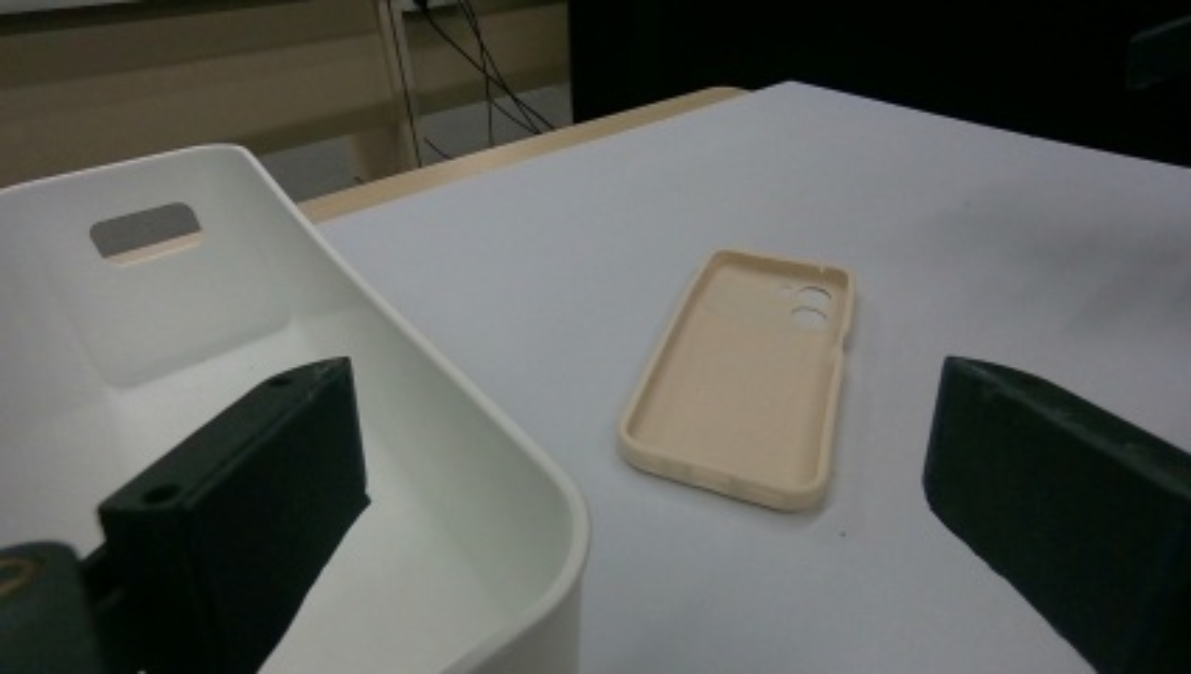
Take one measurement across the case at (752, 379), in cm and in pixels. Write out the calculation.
Physical size ≈ 8.5 cm
Endpoints: (650, 361), (838, 395)
Apparent size = √((838 - 650)² + (395 - 361)²) = 191 px
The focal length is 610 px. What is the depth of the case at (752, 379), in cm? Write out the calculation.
Distance = focal length × physical size / apparent size = 610 × 8.5 / 191 = 27.1 cm
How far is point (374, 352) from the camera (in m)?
0.196
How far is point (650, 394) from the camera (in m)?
0.278
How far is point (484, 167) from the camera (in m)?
0.530
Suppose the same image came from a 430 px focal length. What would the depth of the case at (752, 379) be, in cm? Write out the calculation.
Distance = focal length × physical size / apparent size = 430 × 8.5 / 191 = 19.1 cm
